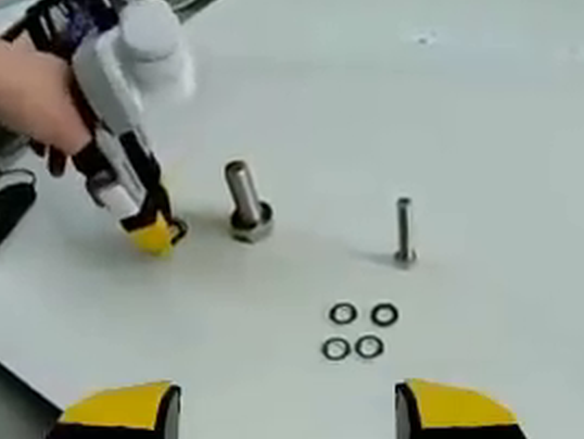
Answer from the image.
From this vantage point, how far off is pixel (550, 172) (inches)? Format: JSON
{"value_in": 14.4}

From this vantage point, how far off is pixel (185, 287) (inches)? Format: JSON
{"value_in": 14.0}

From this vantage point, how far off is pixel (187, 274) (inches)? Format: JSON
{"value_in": 14.4}

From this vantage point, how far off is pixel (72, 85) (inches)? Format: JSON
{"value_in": 11.0}

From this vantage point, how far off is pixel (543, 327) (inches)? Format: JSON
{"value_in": 10.6}

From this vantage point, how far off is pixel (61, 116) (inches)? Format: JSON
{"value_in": 10.7}

